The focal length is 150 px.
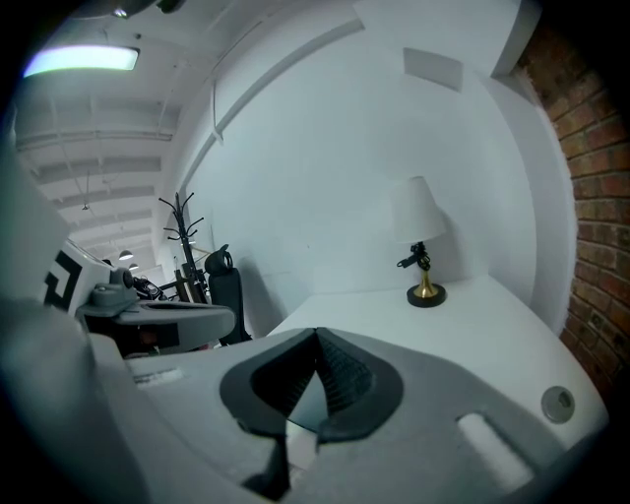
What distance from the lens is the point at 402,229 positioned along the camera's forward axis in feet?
1.305

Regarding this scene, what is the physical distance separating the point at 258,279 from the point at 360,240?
75.8cm

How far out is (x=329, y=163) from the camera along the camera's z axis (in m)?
0.608

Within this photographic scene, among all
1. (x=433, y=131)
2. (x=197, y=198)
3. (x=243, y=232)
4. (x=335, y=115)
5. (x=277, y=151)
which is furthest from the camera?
(x=197, y=198)

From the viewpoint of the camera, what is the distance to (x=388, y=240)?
0.556m

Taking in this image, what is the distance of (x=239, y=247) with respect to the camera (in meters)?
1.056

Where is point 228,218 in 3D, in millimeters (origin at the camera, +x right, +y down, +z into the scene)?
(-682, -263, 1066)

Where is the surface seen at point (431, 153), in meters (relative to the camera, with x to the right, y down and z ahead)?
(0.425, -0.360, 0.405)

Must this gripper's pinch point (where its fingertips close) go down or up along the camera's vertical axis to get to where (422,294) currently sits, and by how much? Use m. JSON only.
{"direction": "down", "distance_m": 0.089}

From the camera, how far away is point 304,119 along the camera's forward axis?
2.006 ft

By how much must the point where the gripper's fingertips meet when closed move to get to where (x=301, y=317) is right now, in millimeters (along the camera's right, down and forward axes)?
(-50, 217, 473)

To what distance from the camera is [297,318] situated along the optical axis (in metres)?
0.579

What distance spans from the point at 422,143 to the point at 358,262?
0.545 meters

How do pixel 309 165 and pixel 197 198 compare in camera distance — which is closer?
pixel 309 165

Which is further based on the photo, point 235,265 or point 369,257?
point 235,265

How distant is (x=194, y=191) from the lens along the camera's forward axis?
138.7cm

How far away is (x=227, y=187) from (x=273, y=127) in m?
0.576

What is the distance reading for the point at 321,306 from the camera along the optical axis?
0.630 meters

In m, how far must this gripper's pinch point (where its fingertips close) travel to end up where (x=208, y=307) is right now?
0.094

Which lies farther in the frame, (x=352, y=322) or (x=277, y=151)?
(x=277, y=151)

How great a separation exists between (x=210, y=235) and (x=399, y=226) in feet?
5.156

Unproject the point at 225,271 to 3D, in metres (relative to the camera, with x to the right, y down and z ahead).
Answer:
(-0.547, 0.121, 0.829)

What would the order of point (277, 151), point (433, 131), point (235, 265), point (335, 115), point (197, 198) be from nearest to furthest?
point (433, 131)
point (335, 115)
point (277, 151)
point (235, 265)
point (197, 198)

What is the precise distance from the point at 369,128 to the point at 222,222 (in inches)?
47.82

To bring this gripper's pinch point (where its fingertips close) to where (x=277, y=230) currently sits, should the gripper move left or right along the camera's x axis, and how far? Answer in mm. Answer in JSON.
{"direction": "left", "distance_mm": 212}

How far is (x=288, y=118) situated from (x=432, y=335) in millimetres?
1089

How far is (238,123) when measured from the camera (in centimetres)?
84.7
